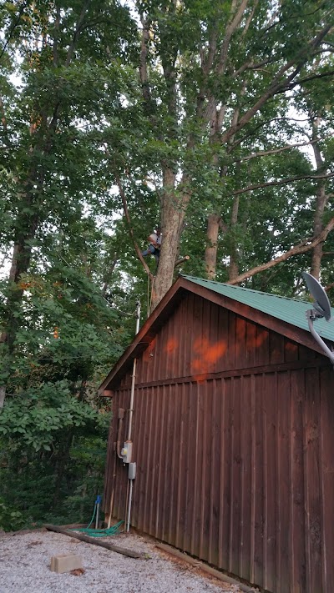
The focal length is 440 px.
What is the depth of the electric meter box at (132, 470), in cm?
862.1
